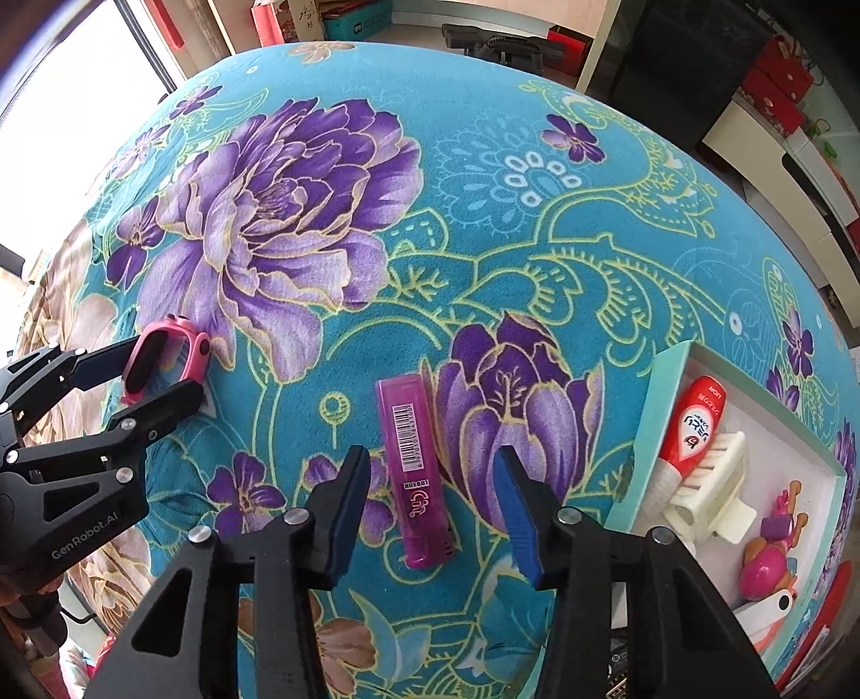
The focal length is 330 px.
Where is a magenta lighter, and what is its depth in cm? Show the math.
Pixel: (417, 479)
Endpoints: (389, 476), (437, 468)
Span in pixels = √((437 − 389)² + (476 − 468)²) = 49 px
Physical span ≈ 1.9 cm
Depth = focal length × physical span ÷ span in pixels = 330 × 1.9 ÷ 49 = 12.8 cm
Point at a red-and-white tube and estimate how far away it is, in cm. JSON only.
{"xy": [693, 425], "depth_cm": 11.4}
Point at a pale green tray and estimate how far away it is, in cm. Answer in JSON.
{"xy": [652, 429], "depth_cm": 11.6}
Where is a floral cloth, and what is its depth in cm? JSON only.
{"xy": [484, 226], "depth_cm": 15.0}
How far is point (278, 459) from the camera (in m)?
0.131
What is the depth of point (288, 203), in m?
0.157
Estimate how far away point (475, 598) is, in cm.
12.0
